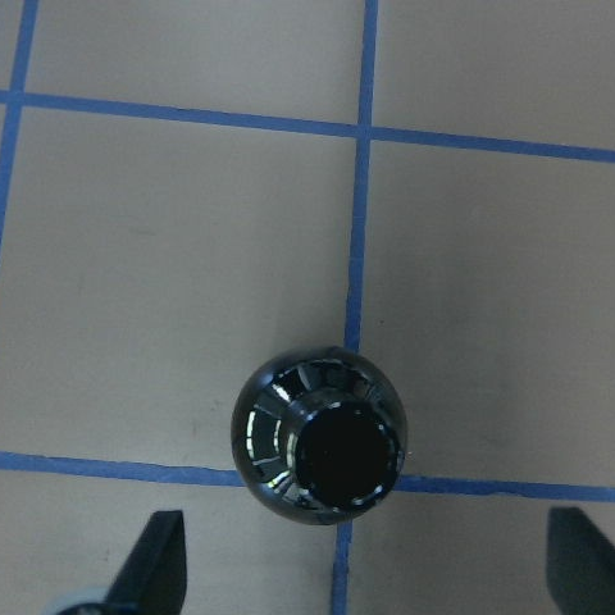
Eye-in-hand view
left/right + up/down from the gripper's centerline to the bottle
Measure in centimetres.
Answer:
1.2 cm left and 3.2 cm up, then it's aligned.
